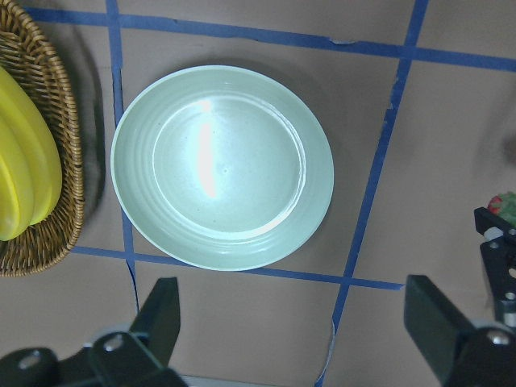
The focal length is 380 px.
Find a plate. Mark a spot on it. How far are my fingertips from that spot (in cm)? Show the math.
Where the fingertips would meet: pixel (291, 284), depth ≈ 15.9 cm
Plate: pixel (222, 163), depth ≈ 34.4 cm
Forward = object depth − fingertip depth = 34.4 − 15.9 = 18.5 cm
Right of the fingertips ≈ -4.9 cm
Down from the fingertips ≈ -6.6 cm
Straight-line distance = √(forward² + right² + down²) = √(18.5² + (-4.9)² + (-6.6)²) = 20.2 cm
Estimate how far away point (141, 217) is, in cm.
35.5
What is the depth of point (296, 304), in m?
0.42
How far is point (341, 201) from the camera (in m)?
0.36
